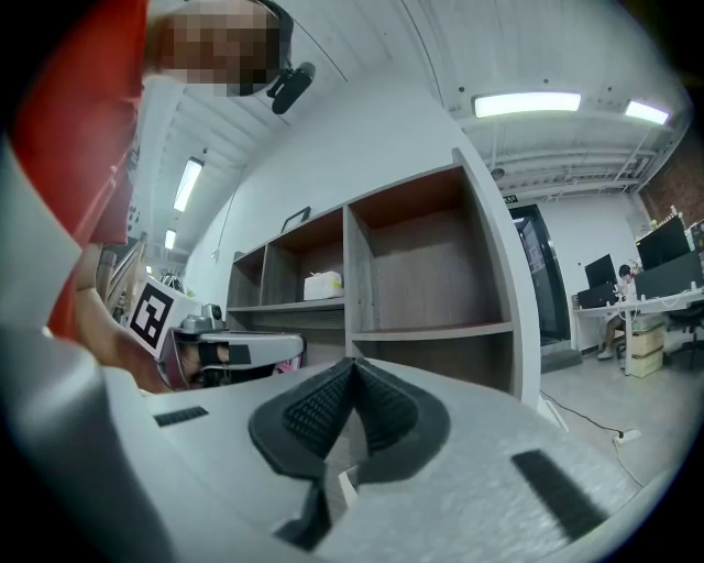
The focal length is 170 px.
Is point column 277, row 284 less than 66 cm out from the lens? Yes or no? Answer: Yes
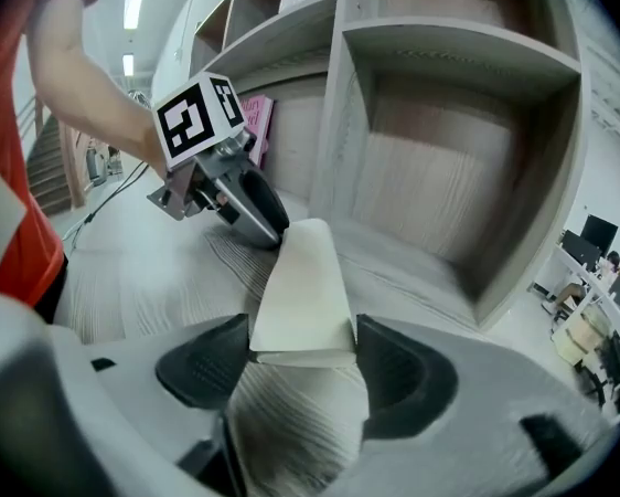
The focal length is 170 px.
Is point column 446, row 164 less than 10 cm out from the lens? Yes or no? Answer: No
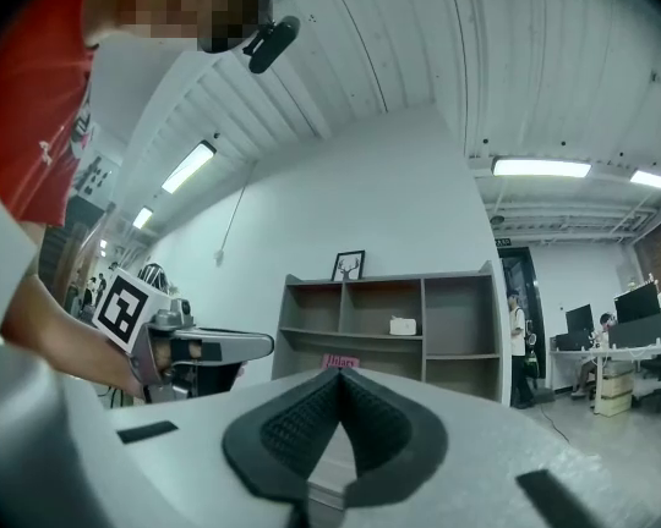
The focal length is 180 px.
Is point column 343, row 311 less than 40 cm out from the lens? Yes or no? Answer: No
